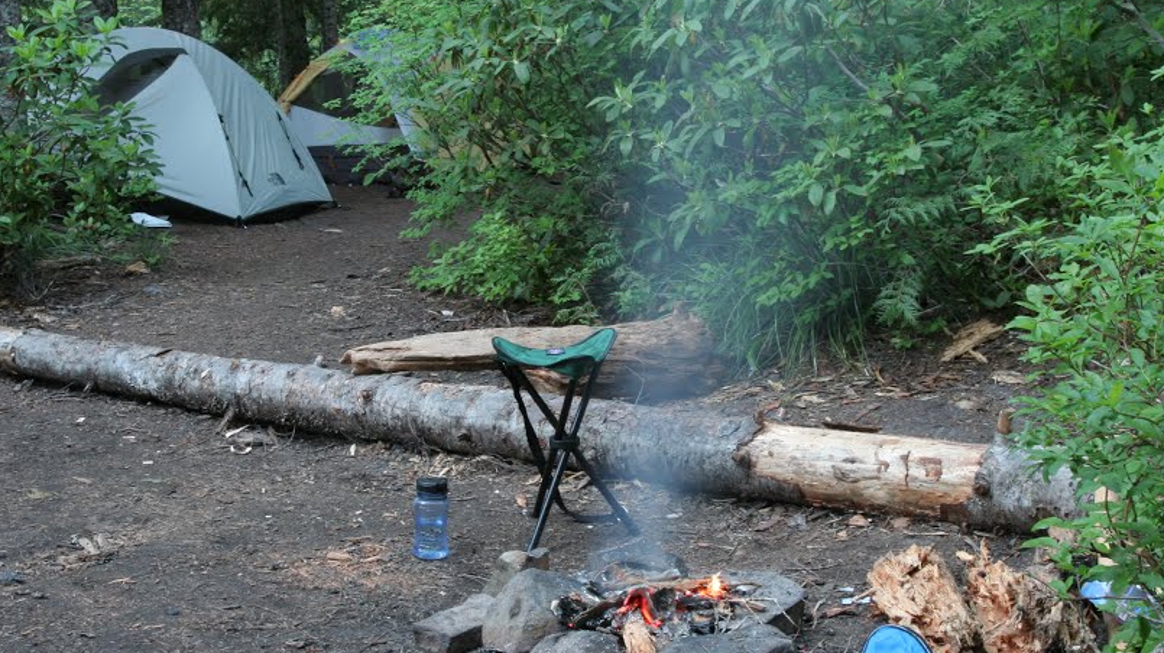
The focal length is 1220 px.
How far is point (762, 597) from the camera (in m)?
3.666
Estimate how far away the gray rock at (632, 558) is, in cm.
405.5
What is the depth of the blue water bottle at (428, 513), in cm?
449.2
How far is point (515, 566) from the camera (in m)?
4.047
